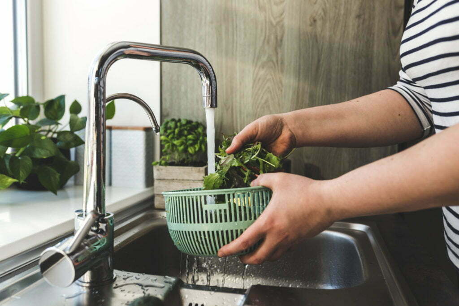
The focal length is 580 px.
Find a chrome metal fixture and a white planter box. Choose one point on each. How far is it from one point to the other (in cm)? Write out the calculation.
Chrome metal fixture: pixel (94, 216), depth: about 82.0 cm
White planter box: pixel (175, 179), depth: about 135.6 cm
Difference in the image plane: about 7.1 cm
Depth difference = 135.6 - 82.0 = 53.6 cm
Total distance = sqrt(difference in the image plane^2 + depth difference^2) = sqrt(7.1^2 + 53.6^2) = 54.1 cm
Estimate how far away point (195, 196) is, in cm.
87.9
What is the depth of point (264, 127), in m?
1.047
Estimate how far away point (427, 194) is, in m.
0.755
